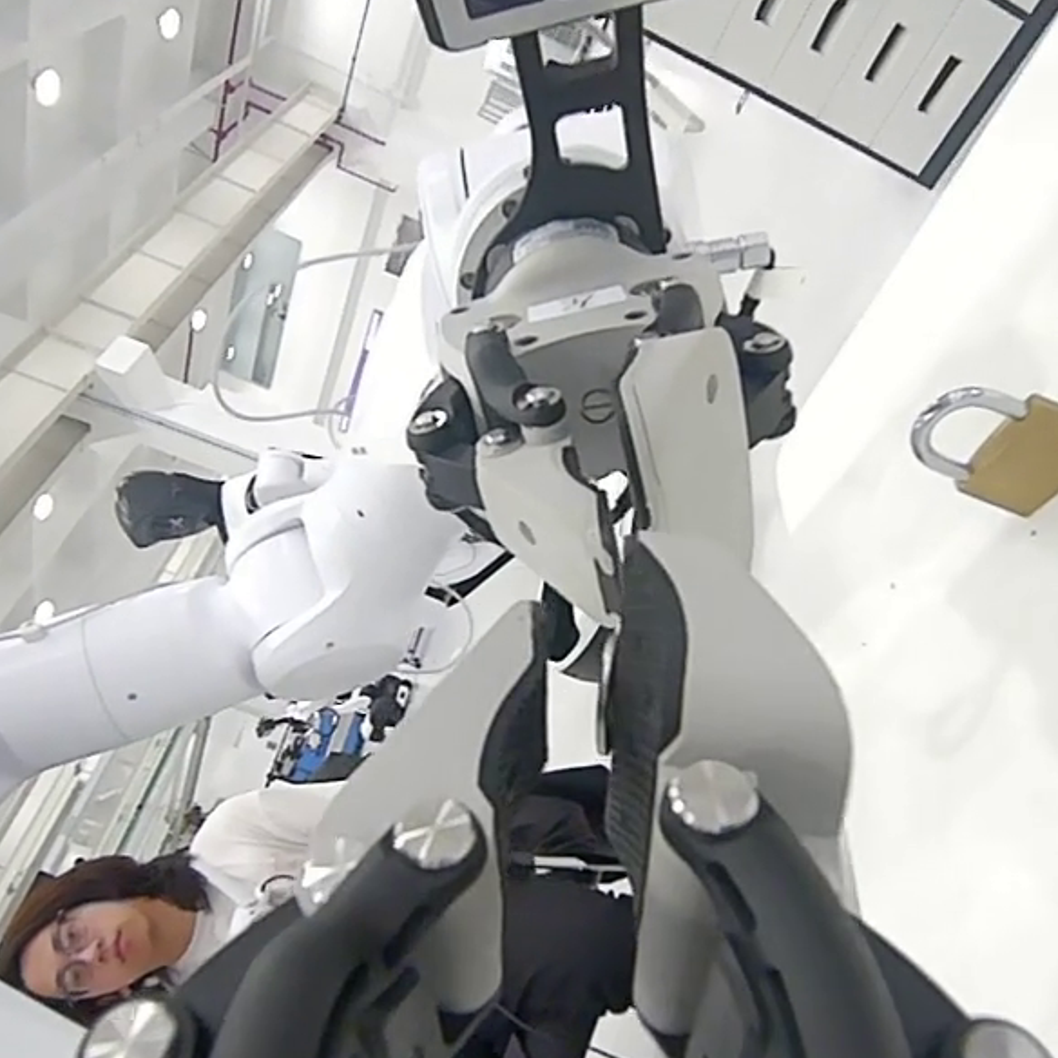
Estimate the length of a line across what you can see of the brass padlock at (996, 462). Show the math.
Real span ≈ 4.0 cm
Opposite edges: (981, 500), (1023, 398)
Apparent span = sqrt((1023 - 981)^2 + (500 - 398)^2) = 110 px
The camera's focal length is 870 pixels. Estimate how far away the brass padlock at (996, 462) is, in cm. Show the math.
Depth = focal length * real span / apparent span = 870 * 4.0 / 110 = 31.6 cm
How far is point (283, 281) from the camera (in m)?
5.749
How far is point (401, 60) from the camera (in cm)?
553.0
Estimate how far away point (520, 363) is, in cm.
19.4
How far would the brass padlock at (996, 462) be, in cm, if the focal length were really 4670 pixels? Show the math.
Depth = focal length * real span / apparent span = 4670 * 4.0 / 110 = 169.8 cm
